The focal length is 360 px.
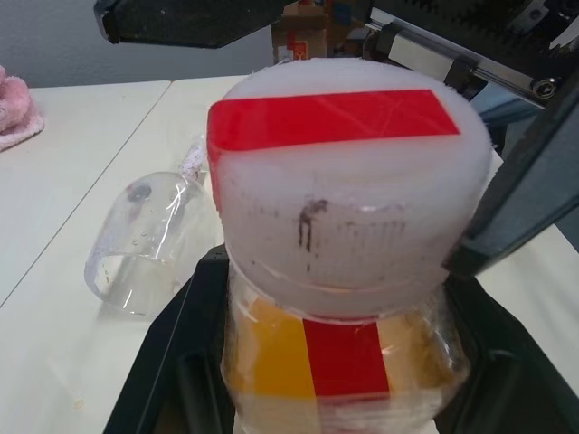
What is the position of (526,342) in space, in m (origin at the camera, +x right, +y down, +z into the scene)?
(0.041, 0.022, 0.062)

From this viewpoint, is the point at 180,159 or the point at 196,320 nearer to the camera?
the point at 196,320

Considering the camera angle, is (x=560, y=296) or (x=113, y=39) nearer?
(x=113, y=39)

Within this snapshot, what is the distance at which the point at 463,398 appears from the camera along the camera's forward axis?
0.062 meters

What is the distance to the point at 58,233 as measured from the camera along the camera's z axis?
303 mm

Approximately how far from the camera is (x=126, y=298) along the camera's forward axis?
24.1 centimetres

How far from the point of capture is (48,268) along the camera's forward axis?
27.1 centimetres

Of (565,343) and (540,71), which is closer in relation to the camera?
(540,71)

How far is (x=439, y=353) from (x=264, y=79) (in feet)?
0.191

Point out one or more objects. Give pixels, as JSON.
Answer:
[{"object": "white cap", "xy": [348, 180]}, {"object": "wine glass", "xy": [144, 240]}]

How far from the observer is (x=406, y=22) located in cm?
10.1

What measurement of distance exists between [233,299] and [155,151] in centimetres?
37.3

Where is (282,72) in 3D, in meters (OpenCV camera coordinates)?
(-0.001, -0.027, 0.065)

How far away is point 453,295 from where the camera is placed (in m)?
0.068

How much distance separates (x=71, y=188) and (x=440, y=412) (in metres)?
0.387

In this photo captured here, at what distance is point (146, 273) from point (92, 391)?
8.4cm

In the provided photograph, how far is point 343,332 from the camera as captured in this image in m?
0.060

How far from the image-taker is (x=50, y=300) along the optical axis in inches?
9.69
